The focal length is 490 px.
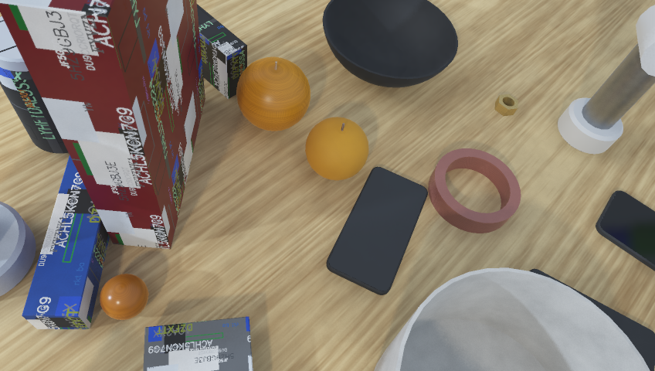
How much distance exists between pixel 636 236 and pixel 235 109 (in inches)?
19.32

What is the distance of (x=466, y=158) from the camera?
0.580m

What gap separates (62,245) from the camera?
434 millimetres

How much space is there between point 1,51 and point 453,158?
1.500ft

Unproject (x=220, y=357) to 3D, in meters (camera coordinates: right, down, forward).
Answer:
(-0.089, 0.143, 0.411)

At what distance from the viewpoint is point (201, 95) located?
1.873ft

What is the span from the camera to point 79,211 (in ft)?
1.488

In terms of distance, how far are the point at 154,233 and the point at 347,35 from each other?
385 millimetres

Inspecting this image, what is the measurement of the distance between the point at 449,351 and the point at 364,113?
0.301 m

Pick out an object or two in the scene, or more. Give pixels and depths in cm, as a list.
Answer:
- box [69,260]: 42.7 cm
- phone [378,231]: 52.2 cm
- bowl [390,39]: 69.9 cm
- ball [123,297]: 41.7 cm

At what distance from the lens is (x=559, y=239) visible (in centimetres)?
56.1

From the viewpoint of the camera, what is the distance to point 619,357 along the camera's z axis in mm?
388

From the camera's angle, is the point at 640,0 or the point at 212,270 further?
the point at 640,0

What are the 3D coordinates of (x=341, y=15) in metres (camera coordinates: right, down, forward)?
(0.018, -0.231, 0.670)

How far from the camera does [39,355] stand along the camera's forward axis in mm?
418

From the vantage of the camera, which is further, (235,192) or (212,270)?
(235,192)

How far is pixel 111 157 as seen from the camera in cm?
36.0

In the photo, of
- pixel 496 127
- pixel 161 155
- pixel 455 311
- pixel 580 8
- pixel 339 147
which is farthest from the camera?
pixel 580 8
